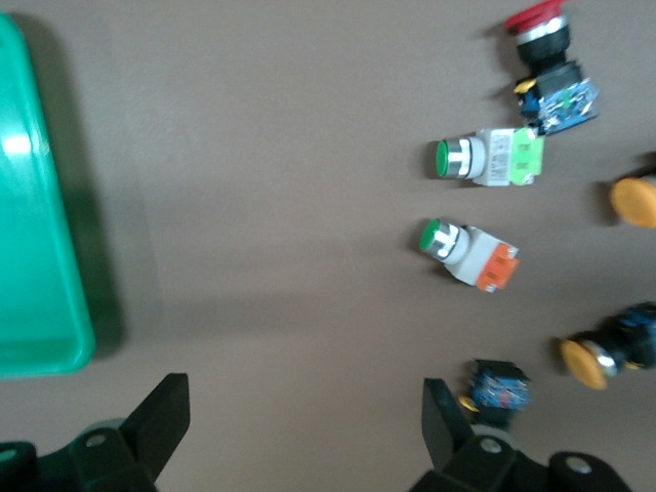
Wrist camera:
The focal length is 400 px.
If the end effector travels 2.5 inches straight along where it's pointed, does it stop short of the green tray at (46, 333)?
Yes.

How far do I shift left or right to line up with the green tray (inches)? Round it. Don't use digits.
Nine inches to the left.

